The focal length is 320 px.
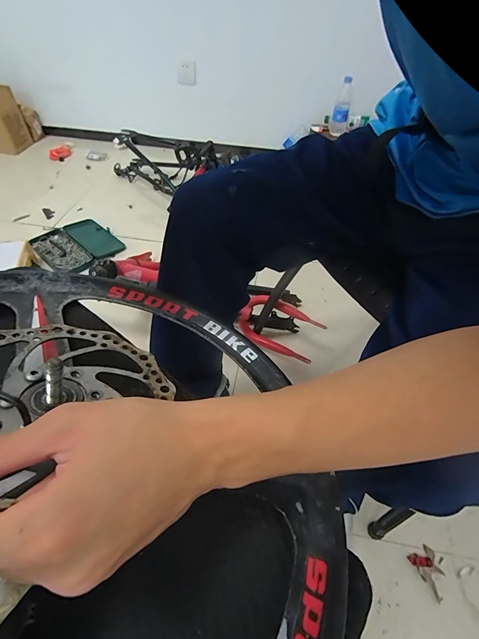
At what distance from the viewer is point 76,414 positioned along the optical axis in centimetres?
16.0

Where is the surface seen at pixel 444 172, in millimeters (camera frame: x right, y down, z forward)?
(252, -181, 391)

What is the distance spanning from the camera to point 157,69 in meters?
1.409

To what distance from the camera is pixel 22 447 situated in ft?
0.505

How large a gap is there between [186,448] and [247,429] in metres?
0.033

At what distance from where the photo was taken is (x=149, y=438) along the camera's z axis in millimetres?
157

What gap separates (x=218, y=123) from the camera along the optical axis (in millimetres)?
1636

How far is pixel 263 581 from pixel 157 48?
5.859ft

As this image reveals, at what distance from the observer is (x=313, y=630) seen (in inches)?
6.63

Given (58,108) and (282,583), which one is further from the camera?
(58,108)

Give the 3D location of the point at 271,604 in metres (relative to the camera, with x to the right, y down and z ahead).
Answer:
(0.020, 0.174, 0.195)

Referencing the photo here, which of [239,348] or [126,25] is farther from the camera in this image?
[126,25]

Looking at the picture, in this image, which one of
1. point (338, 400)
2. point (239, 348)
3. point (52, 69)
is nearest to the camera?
point (338, 400)

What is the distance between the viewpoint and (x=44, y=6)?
3.589 feet

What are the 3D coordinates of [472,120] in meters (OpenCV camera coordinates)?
(0.173, -0.148, 0.236)

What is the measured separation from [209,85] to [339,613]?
6.069 ft

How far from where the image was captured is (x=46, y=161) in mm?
1593

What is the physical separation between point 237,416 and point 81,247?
3.776ft

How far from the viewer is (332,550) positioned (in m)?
0.203

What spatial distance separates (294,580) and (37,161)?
79.08 inches

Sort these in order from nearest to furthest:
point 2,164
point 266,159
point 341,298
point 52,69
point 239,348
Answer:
point 239,348, point 266,159, point 341,298, point 52,69, point 2,164

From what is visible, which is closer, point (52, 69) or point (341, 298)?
point (341, 298)

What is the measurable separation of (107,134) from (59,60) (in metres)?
0.357
